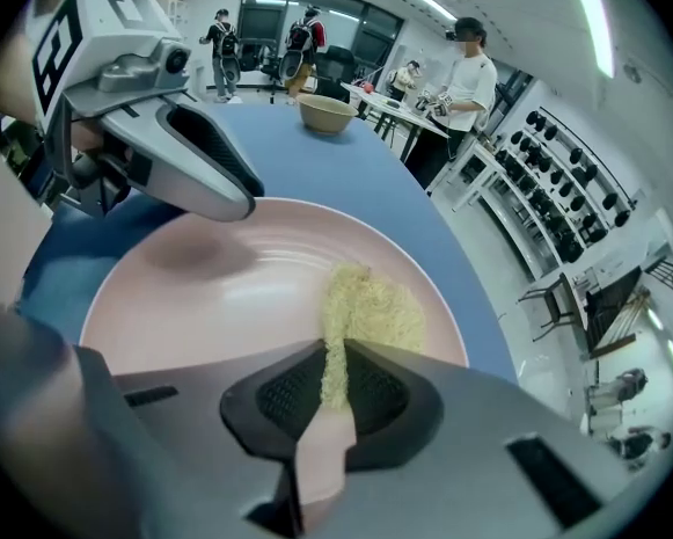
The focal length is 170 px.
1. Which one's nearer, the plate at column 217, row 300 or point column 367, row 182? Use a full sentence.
Out of the plate at column 217, row 300 and point column 367, row 182, closest to the camera is the plate at column 217, row 300.
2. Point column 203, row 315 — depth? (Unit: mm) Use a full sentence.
Point column 203, row 315 appears at a camera distance of 101 millimetres.
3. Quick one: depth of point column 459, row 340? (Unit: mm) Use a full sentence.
Point column 459, row 340 is at a depth of 108 millimetres.
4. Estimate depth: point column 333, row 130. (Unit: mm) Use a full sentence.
Seen from the camera, point column 333, row 130 lies at a depth of 259 millimetres.
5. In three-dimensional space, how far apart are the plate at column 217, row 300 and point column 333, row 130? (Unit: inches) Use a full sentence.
A straight line from the plate at column 217, row 300 to point column 333, row 130 would be 12.7 inches long.
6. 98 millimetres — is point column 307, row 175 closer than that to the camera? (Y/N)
N
